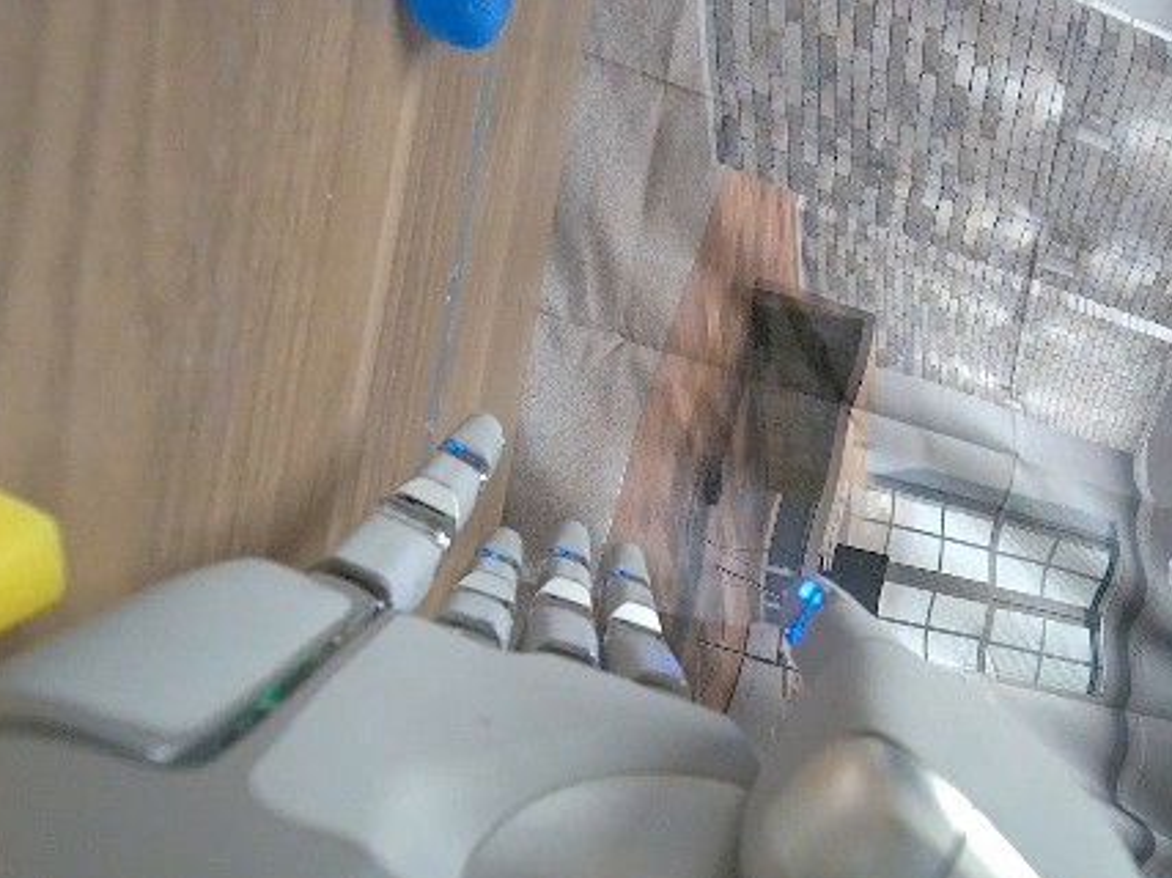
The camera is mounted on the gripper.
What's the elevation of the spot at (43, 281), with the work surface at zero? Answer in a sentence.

The spot at (43, 281) is 0.0 cm above the work surface.

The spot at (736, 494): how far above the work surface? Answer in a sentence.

Relative to the work surface, the height of the spot at (736, 494) is 20.3 cm.

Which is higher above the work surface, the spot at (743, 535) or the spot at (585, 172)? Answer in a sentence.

Of the spot at (743, 535) and the spot at (585, 172), the spot at (743, 535) is higher.

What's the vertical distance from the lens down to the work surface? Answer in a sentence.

The camera is 7.7 cm above the work surface.

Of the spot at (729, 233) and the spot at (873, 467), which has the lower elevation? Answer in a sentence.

Of the spot at (729, 233) and the spot at (873, 467), the spot at (729, 233) is lower.

